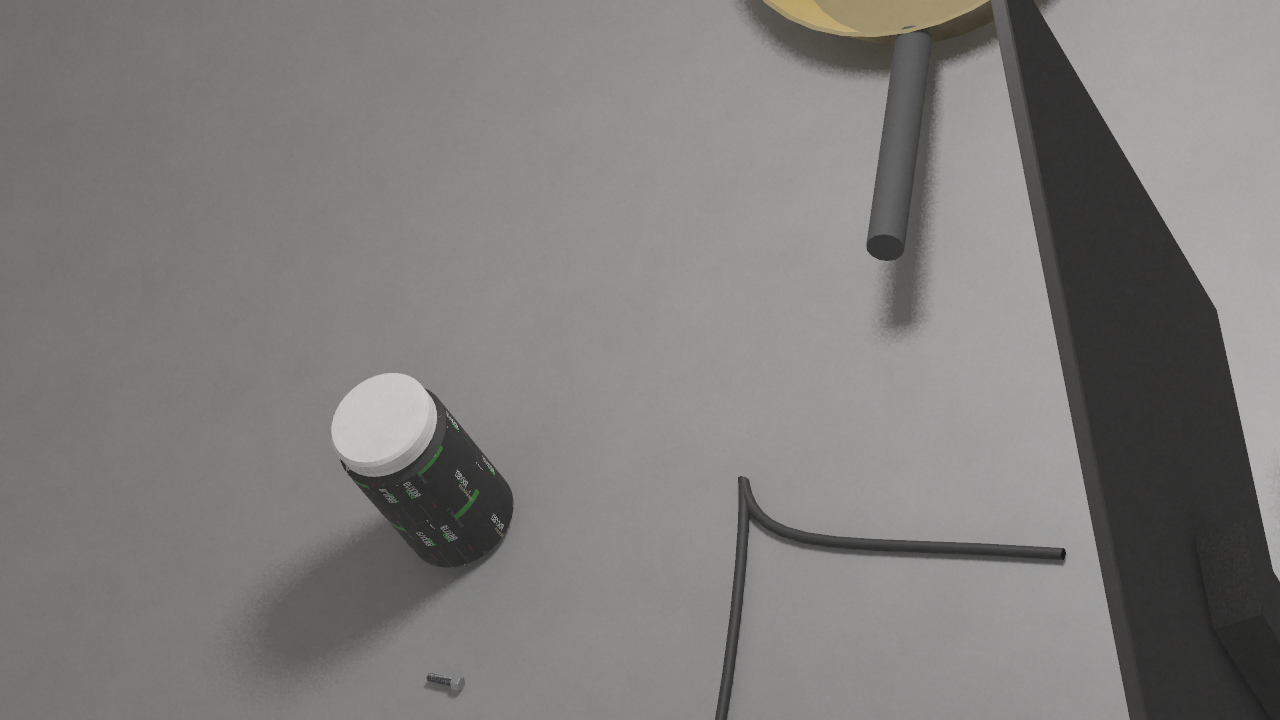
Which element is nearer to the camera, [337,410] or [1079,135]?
[1079,135]

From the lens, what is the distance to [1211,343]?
2.959 meters

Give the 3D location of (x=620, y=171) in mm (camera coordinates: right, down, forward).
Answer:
(-12, -114, 3358)

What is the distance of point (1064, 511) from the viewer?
3098mm

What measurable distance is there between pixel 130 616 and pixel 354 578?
149 mm

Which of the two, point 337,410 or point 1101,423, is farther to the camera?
point 337,410

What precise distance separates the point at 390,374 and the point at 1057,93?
56.7 cm

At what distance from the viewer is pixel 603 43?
11.212ft

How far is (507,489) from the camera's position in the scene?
10.649 ft

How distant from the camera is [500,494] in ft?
10.603

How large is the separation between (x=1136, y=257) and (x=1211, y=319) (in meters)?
0.172

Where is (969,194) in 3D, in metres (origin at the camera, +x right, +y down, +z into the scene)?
(0.193, -0.097, 3.242)

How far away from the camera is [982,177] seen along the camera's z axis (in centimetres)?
324.5

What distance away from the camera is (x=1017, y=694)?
3.046m

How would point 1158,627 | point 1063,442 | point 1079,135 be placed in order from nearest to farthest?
point 1158,627, point 1079,135, point 1063,442

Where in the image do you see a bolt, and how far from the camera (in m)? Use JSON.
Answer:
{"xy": [445, 680], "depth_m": 3.200}

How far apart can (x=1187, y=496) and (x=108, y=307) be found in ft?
3.114

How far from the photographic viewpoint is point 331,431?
10.429ft
